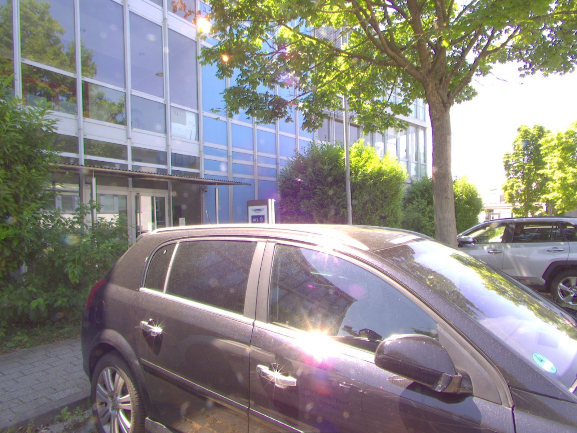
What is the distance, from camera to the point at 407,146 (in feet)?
71.2

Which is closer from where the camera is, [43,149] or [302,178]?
[43,149]

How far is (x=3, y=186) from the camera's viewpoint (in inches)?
168

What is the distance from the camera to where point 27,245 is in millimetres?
4535

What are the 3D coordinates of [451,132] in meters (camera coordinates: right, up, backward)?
(2.37, 1.17, -5.07)

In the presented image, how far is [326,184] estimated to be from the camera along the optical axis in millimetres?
10804

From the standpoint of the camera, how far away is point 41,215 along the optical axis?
5296mm

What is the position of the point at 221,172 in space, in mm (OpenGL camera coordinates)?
(-2281, 1459, -12333)

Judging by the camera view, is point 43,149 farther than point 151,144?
No

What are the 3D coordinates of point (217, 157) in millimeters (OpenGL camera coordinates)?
(-2399, 1928, -12201)

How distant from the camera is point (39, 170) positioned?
4924mm

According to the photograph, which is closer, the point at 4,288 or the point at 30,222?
the point at 30,222

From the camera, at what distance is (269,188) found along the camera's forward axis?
1402 cm

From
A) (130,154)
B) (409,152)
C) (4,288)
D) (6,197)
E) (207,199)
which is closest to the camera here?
(6,197)

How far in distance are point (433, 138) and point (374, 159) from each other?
6919 millimetres

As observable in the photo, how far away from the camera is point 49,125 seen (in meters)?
5.09

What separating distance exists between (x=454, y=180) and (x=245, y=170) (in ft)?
29.7

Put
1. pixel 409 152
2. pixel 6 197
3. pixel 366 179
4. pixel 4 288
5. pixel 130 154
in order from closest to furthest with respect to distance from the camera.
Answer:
pixel 6 197, pixel 4 288, pixel 130 154, pixel 366 179, pixel 409 152

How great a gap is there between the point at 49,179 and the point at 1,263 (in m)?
1.21

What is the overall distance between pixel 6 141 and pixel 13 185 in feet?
1.60

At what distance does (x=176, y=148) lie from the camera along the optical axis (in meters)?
11.0

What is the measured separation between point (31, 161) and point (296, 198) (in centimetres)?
754

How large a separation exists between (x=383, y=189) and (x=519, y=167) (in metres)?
18.8
